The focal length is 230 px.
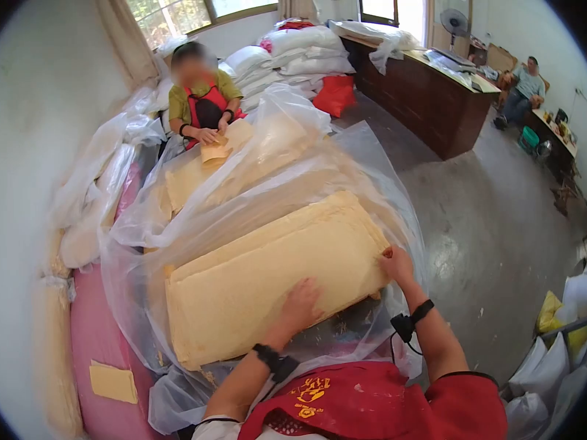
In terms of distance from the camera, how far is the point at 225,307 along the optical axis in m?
0.592

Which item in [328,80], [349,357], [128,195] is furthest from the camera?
[328,80]

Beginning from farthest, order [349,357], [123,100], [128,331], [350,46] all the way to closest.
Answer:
[350,46], [123,100], [128,331], [349,357]

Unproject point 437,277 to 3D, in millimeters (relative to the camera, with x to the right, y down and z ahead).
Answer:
(827, 323, 1064)

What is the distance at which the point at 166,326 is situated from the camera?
631 mm

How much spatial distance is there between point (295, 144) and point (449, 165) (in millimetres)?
1374

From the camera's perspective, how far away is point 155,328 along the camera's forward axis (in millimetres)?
610

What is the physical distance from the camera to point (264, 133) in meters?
0.930

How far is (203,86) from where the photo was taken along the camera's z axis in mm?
1114

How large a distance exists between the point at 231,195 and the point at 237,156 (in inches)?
6.42

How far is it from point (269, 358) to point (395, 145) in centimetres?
186.3

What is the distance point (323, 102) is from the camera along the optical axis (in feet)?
5.825

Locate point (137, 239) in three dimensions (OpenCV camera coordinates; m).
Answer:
(-0.568, 0.069, 0.675)

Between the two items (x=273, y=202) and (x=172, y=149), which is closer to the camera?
(x=273, y=202)

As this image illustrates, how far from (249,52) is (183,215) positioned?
1.749 meters

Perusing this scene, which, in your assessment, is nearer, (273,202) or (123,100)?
(273,202)

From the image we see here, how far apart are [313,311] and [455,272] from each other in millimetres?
1059

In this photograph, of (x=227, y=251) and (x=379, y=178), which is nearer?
(x=227, y=251)

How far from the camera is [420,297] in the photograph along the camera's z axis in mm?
427

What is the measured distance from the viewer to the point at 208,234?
784 millimetres

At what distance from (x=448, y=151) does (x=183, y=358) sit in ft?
6.992

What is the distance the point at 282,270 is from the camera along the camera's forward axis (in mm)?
635

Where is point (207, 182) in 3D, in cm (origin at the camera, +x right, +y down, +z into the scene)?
(-32.8, -14.4, 81.0)
